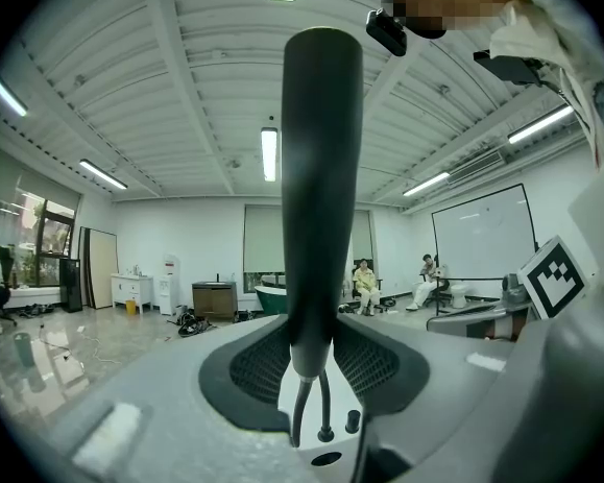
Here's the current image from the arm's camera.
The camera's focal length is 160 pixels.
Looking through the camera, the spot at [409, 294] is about 3.968 metres away.
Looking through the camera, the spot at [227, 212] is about 3.396 metres away.
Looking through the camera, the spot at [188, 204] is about 3.183 metres away.
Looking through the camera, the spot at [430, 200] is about 3.291 metres away.
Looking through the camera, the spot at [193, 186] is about 3.028 metres away.
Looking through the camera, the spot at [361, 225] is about 4.070 metres away.
